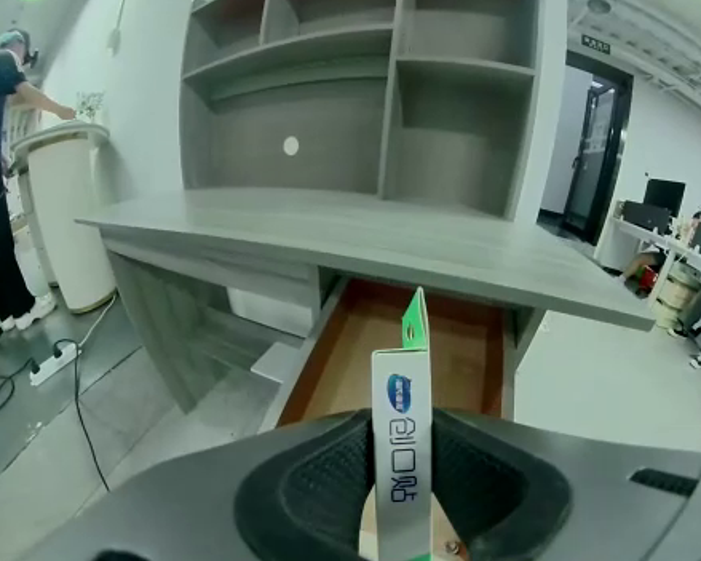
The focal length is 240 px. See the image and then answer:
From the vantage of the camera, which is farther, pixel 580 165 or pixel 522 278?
pixel 580 165

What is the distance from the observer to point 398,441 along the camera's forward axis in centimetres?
8.2

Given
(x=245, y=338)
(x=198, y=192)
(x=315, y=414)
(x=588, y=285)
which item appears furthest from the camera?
(x=245, y=338)

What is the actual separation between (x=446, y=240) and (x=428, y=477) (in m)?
0.201

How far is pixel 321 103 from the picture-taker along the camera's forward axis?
53.7 cm

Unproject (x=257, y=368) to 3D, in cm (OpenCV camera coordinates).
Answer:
(-25.9, 23.7, 63.2)

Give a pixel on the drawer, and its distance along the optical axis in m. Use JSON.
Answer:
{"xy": [462, 346], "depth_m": 0.255}

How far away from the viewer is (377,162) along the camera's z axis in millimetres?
548

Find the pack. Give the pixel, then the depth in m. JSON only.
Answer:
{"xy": [400, 370], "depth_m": 0.090}

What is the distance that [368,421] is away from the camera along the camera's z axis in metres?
0.085

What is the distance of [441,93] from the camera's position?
430 mm

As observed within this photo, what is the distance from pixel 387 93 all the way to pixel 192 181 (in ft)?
2.027

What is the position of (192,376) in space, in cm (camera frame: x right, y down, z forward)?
(-57.0, 32.7, 76.4)

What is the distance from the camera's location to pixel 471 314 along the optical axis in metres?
0.268

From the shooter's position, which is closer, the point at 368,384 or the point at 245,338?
the point at 368,384

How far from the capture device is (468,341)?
0.844ft

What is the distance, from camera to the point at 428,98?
17.47 inches

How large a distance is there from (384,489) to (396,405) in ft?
0.125

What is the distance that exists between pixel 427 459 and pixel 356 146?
618 millimetres
